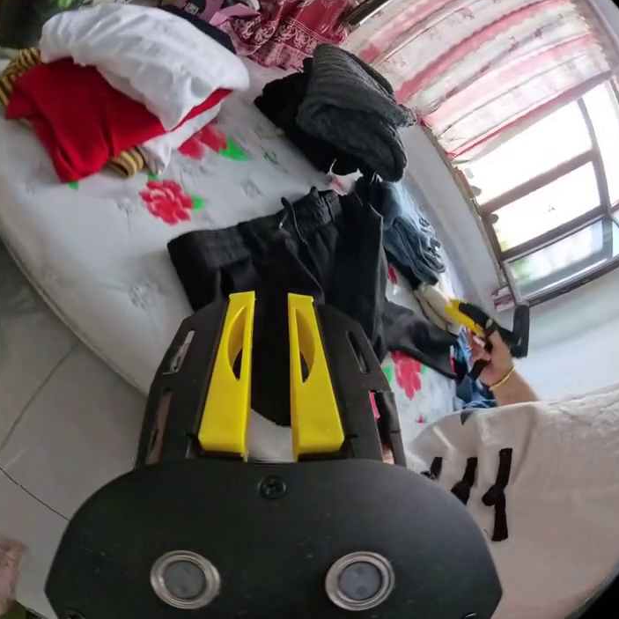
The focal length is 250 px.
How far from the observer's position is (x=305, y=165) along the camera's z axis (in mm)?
658

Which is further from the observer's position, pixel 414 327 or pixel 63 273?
pixel 414 327

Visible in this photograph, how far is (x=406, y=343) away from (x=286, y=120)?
2.405 ft

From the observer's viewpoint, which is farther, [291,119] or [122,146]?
[291,119]

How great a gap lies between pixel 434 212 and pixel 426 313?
1.51 meters

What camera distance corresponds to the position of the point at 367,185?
2.576ft

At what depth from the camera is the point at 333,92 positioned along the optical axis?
460mm

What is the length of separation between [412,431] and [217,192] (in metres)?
0.75

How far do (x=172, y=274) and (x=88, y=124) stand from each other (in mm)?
238

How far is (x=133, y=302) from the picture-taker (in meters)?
0.24

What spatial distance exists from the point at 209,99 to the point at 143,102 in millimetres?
147

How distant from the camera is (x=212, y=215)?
36.9cm

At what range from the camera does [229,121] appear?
469 millimetres

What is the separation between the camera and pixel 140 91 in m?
0.17

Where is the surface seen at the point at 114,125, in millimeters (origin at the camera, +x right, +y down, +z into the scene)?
(-244, -235, 194)

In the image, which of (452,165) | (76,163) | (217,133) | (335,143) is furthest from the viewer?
(452,165)

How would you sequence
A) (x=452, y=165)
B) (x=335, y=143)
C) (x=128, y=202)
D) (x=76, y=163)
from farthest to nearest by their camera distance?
(x=452, y=165) → (x=335, y=143) → (x=128, y=202) → (x=76, y=163)

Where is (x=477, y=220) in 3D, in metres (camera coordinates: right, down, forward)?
(1.596, -0.790, 1.944)

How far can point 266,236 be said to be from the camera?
0.37 metres

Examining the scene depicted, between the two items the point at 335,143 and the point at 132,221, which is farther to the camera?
the point at 335,143

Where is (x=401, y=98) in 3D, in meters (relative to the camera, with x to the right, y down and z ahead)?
(0.700, -1.440, 1.280)

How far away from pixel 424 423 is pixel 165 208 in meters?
0.87

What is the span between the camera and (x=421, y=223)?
904 millimetres
